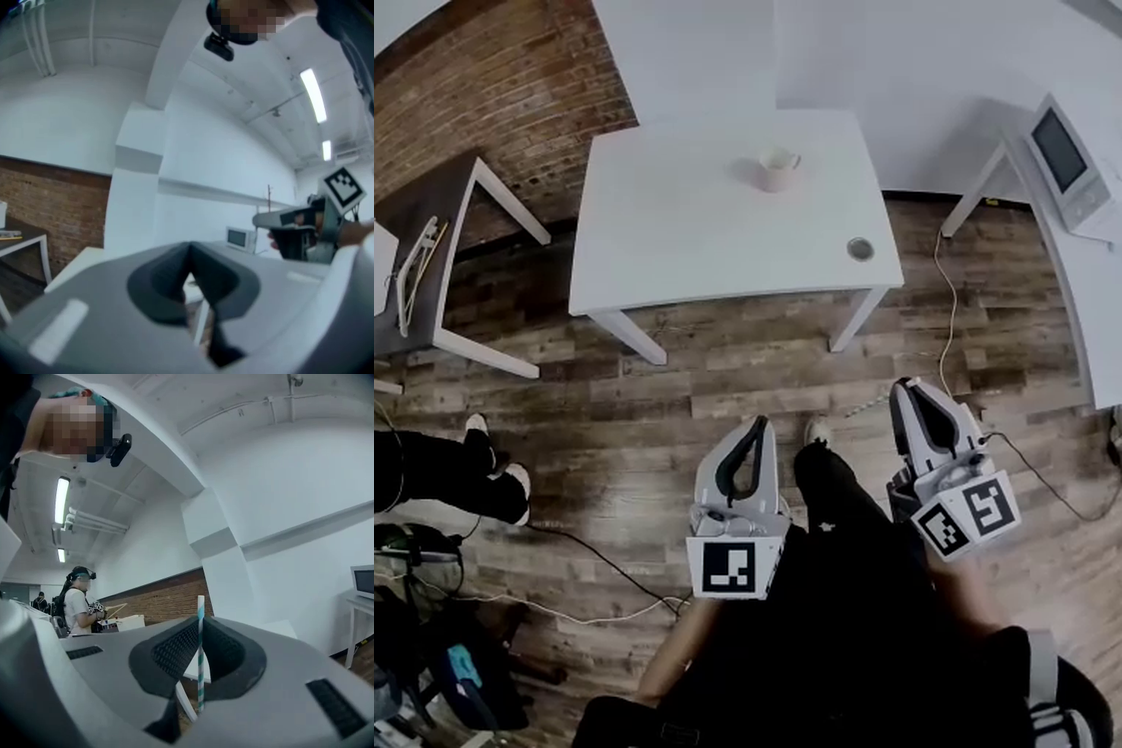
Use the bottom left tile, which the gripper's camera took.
the depth at the spot at pixel (127, 503)?
A. 202.2 centimetres
B. 816.8 centimetres
C. 406.4 centimetres
D. 100.6 centimetres
A
is the spot at pixel (232, 475) closer than 200 centimetres to the camera
A. No
B. Yes
B
Which of the spot at pixel (211, 574) and the spot at pixel (99, 574) is at the front, depth-wise?
A. the spot at pixel (99, 574)
B. the spot at pixel (211, 574)
B
camera distance: the spot at pixel (117, 523) less than the spot at pixel (169, 473)?
A. Yes
B. No
B
Camera distance of the spot at pixel (289, 545)?
A. 39.3 centimetres
B. 73.9 centimetres
B
Checking: how far is the spot at pixel (169, 473) from the spot at pixel (99, 574)?
A. 280.1 centimetres
B. 416.7 centimetres
C. 620.0 centimetres
D. 922.4 centimetres
B
